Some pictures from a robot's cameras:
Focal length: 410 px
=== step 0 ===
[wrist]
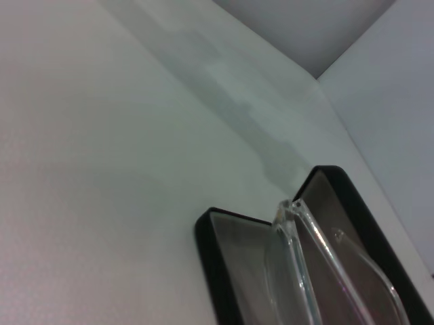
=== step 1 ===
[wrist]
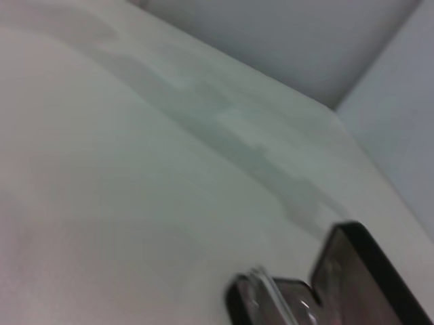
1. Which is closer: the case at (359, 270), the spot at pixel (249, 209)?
the case at (359, 270)
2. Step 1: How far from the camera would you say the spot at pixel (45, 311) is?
approx. 180 mm
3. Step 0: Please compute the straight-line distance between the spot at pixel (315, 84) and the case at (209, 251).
approx. 552 mm
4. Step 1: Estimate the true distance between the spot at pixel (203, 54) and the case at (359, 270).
approx. 418 mm
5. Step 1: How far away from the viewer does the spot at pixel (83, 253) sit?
approx. 213 mm
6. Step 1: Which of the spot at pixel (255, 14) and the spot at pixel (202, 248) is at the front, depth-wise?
the spot at pixel (202, 248)
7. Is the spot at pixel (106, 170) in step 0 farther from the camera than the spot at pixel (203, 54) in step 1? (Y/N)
N
